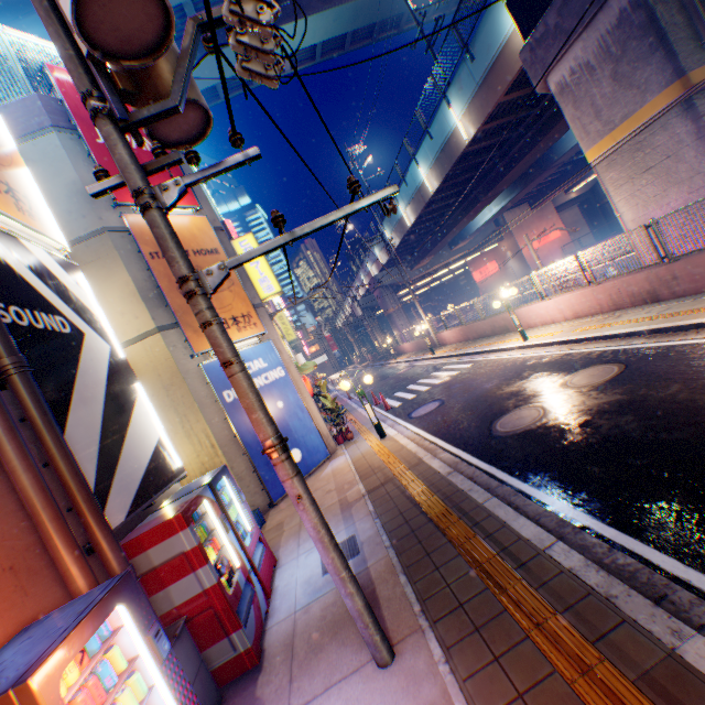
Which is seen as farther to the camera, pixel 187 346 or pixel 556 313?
pixel 556 313

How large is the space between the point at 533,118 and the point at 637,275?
11782 mm

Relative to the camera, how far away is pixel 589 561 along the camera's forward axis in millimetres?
3396

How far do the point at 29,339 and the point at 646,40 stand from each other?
14540 millimetres

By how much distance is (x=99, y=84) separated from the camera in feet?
10.8

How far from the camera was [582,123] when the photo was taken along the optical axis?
11289 mm

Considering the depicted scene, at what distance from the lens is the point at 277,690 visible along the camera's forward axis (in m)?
3.78

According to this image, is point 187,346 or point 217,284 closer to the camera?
point 217,284

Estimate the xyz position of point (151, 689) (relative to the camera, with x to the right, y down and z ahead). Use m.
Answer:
(-1.58, 2.65, 2.78)

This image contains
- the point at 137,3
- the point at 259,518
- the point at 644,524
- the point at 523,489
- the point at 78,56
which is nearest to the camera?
the point at 137,3

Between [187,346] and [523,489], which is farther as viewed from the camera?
[187,346]

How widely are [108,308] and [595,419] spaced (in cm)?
1138

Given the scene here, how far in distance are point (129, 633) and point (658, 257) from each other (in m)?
12.9

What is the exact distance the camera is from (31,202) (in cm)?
597

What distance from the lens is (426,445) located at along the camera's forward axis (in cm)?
908

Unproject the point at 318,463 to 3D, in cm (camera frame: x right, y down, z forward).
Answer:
(-108, 355, 1130)

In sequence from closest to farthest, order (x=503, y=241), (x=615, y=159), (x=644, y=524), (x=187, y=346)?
(x=644, y=524)
(x=187, y=346)
(x=615, y=159)
(x=503, y=241)

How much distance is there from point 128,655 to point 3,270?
466 cm

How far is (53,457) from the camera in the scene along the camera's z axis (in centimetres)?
368

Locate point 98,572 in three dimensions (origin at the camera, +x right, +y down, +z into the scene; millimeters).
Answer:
(-2767, 2395, 3842)

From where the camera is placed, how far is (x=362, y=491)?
7.73 metres

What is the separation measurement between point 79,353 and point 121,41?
156 inches

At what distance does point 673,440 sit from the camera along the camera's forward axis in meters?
4.76
